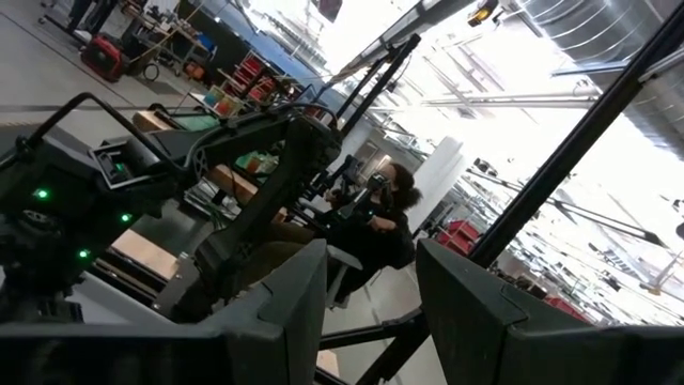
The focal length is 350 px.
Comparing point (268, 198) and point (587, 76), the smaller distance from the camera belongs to point (268, 198).
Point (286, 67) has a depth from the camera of 17.0 feet.
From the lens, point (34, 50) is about 11.8 feet away.
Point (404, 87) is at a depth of 17.5 feet.
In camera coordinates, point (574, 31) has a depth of 7.0 feet.
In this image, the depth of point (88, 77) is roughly 13.1 feet.
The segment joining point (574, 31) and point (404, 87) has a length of 10.8 feet.
